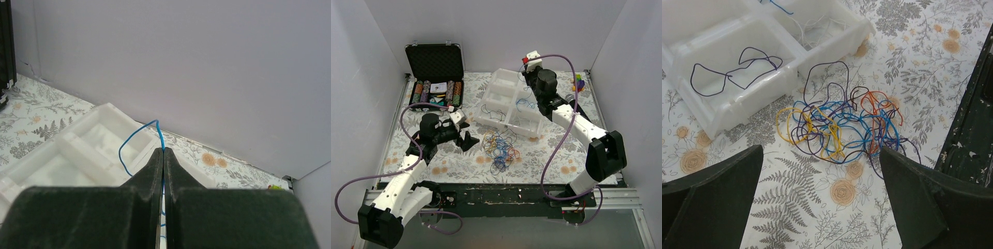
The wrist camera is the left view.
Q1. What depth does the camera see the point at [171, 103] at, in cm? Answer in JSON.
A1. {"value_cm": 51.6}

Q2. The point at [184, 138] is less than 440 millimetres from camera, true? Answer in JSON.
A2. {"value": false}

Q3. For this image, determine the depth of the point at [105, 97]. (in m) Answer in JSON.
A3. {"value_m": 0.548}

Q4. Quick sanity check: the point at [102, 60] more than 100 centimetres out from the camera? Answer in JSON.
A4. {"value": false}

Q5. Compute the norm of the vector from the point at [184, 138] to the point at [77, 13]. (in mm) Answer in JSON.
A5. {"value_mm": 395}

